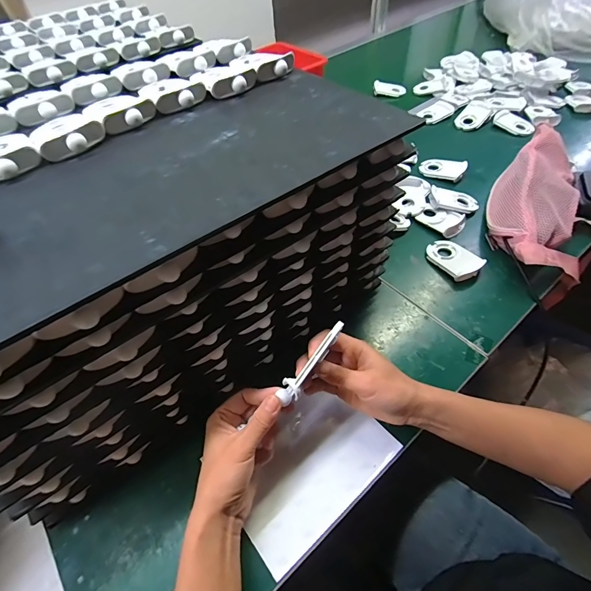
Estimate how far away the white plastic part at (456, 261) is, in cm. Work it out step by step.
Opposite edges: (427, 246), (477, 274)
Actual size: about 8.9 cm
Apparent size = sqrt((477 - 427)^2 + (274 - 246)^2) = 57 px
Focal length: about 340 px
Distance = focal length * actual size / apparent size = 340 * 8.9 / 57 = 53.1 cm
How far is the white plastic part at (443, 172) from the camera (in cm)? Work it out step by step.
Opposite edges: (418, 168), (465, 172)
Actual size: about 9.4 cm
Apparent size = sqrt((465 - 418)^2 + (172 - 168)^2) = 47 px
Distance = focal length * actual size / apparent size = 340 * 9.4 / 47 = 68.0 cm
